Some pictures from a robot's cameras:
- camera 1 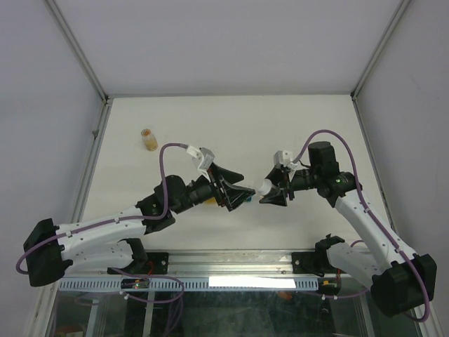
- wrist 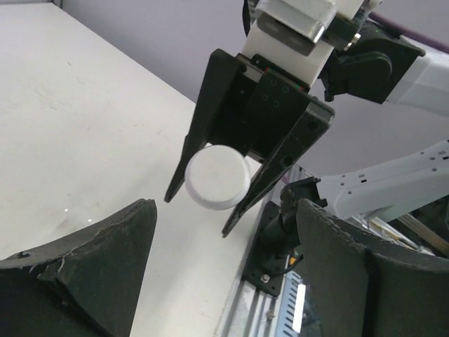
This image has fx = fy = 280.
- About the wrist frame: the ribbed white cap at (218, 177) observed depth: 19.1 cm
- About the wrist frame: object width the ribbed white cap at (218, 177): 4.6 cm
